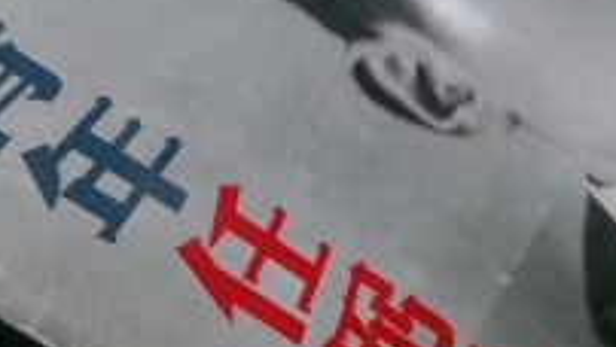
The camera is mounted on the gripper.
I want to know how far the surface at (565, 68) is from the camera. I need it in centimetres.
11.9 centimetres
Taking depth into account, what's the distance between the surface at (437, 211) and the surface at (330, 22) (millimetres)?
33 millimetres
